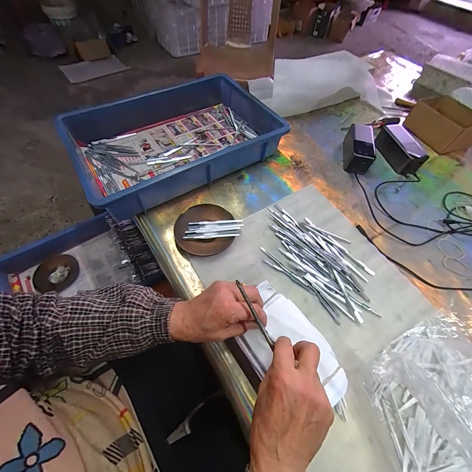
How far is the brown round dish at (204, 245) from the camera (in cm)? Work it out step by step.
Opposite edges: (174, 237), (233, 237)
Actual size ≈ 11.3 cm
Apparent size = 233 - 174 = 59 px
Focal length ≈ 220 px
Depth = focal length · actual size / apparent size = 220 · 11.3 / 59 = 42.1 cm
